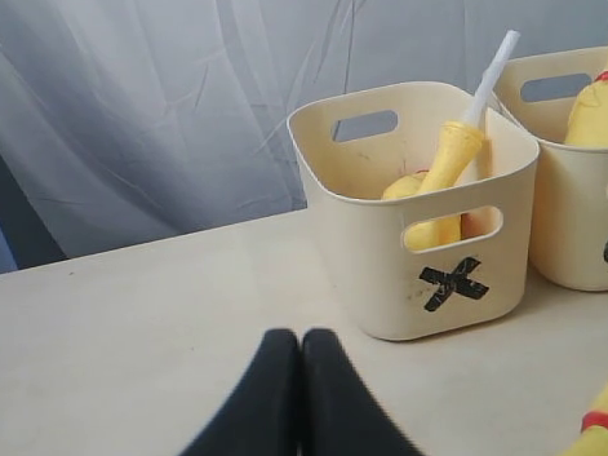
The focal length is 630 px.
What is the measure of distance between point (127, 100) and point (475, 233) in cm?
51.9

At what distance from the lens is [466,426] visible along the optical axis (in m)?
0.46

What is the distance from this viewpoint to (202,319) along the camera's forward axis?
2.024ft

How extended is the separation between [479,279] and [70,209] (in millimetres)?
715

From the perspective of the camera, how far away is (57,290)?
2.308ft

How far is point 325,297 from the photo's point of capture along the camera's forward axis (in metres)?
0.62

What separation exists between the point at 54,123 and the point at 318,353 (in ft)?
2.98

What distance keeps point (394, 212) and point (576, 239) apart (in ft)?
0.64

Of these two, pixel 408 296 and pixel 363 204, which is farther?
pixel 408 296

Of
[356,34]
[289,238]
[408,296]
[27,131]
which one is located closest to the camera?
[408,296]

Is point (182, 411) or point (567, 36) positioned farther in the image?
point (567, 36)

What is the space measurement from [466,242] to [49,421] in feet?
1.20

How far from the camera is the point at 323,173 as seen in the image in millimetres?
688

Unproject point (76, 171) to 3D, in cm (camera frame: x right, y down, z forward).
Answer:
(-34.6, -8.7, 96.5)

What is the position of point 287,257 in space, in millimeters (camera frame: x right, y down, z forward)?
(-18, 32, 691)

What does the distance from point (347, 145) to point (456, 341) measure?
0.25m

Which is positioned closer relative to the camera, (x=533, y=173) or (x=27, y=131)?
(x=533, y=173)

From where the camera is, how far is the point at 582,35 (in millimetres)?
891

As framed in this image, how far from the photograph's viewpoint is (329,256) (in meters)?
0.57

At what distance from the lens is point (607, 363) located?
0.50 m

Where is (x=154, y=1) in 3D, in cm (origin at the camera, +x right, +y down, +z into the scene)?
(-19.0, -28.6, 79.6)

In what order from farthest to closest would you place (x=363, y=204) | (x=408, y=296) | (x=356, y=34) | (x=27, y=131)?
(x=27, y=131) > (x=356, y=34) > (x=408, y=296) > (x=363, y=204)

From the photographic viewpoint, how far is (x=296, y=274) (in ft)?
2.16
